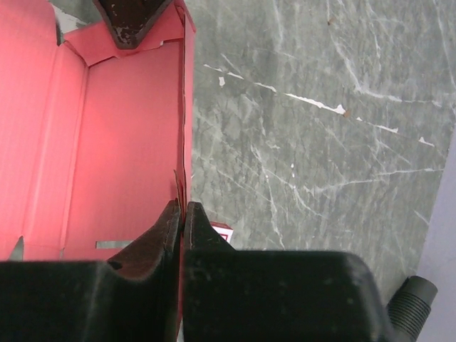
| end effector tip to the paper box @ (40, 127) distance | 104 mm. |
